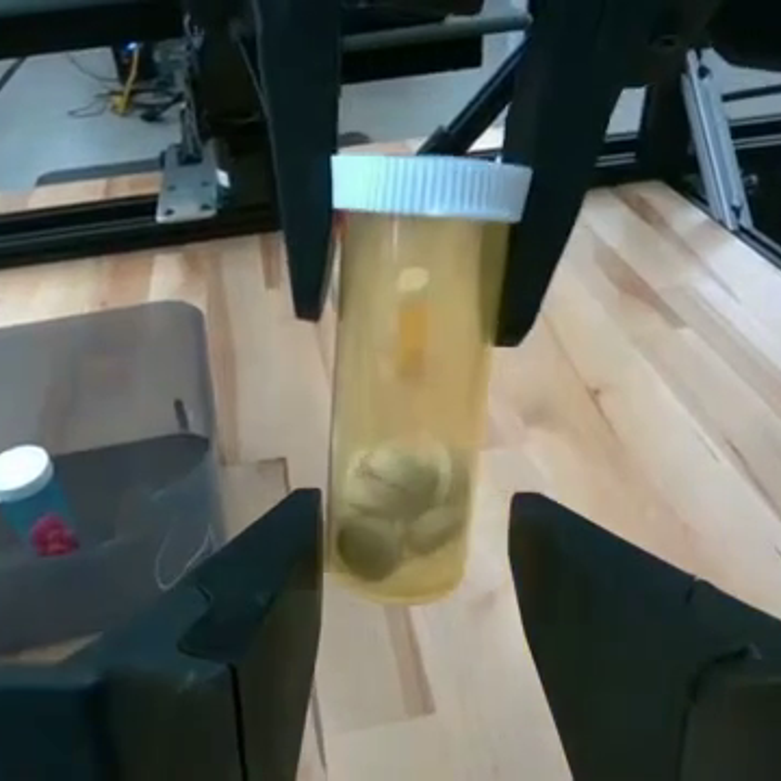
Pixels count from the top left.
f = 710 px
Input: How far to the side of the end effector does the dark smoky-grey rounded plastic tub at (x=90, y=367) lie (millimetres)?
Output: 149 mm to the left
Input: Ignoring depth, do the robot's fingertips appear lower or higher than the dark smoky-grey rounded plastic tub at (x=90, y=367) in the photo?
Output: lower
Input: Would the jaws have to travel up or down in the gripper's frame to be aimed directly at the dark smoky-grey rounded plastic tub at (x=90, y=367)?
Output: down
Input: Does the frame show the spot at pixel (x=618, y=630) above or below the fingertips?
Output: below
